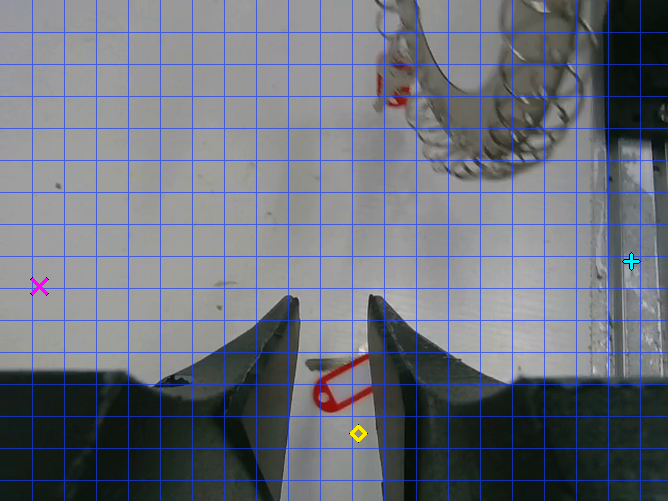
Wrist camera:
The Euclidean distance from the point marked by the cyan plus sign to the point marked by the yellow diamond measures 20 centimeters.
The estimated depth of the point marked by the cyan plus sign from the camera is 26 centimeters.
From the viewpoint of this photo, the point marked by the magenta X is 29 centimeters away.
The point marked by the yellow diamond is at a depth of 24 centimeters.
